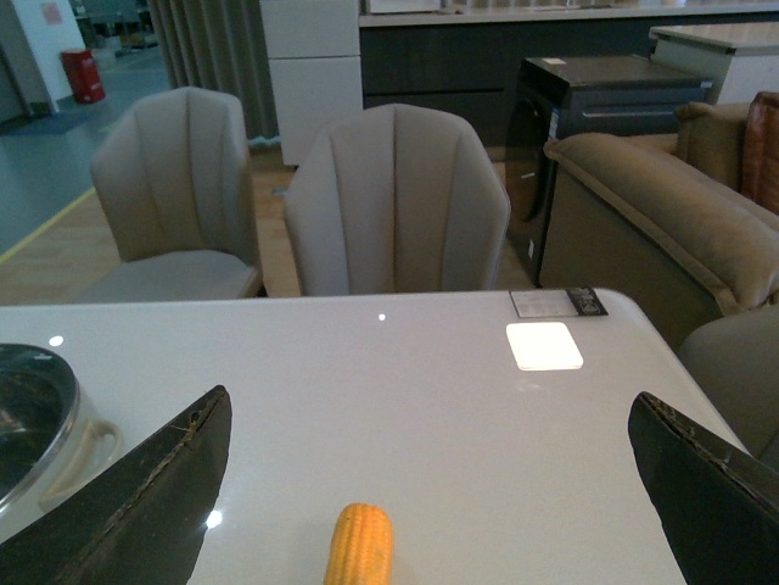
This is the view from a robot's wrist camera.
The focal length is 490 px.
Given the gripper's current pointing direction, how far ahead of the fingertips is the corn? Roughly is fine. About 15 cm.
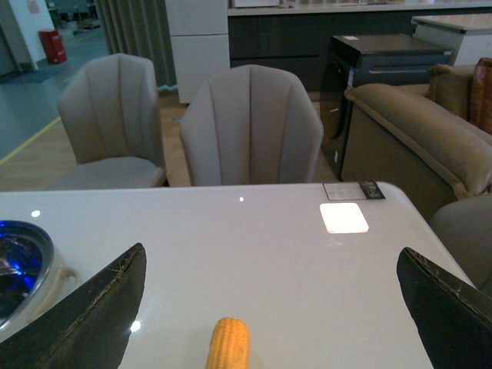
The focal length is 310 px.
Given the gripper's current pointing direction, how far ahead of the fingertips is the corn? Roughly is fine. About 15 cm.
